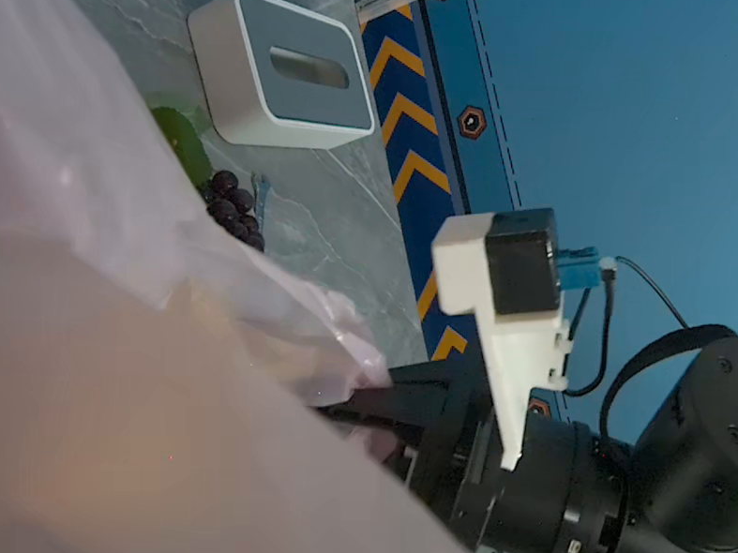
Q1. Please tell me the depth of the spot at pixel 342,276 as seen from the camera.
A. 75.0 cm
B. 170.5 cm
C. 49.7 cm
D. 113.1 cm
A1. A

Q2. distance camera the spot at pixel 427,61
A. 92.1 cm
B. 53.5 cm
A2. A

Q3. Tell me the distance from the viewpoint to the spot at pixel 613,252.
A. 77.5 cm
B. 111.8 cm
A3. A

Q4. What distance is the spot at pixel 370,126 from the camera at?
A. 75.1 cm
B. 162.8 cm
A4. A

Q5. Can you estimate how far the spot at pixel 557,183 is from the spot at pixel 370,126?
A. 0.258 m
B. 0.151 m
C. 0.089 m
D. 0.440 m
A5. A

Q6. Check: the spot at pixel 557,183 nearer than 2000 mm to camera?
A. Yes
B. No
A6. A

